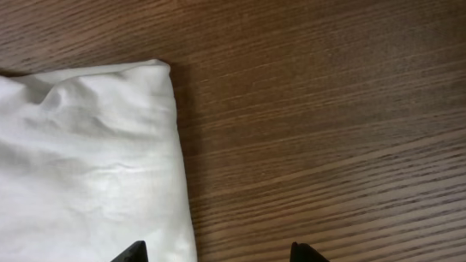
my fingertips and the white cloth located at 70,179, less than 2.7 inches apart? (yes/no)
No
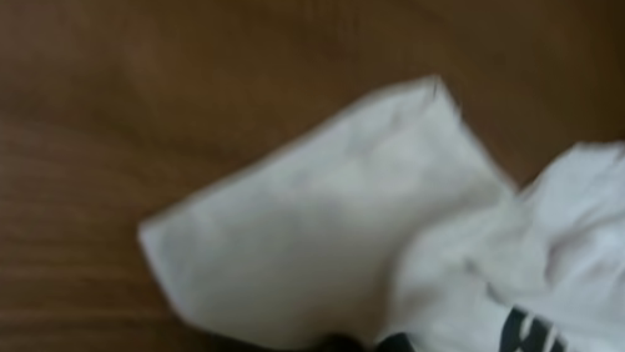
my fingertips and the white fabric located at 371,237, less than 7 inches apart? (yes/no)
Yes
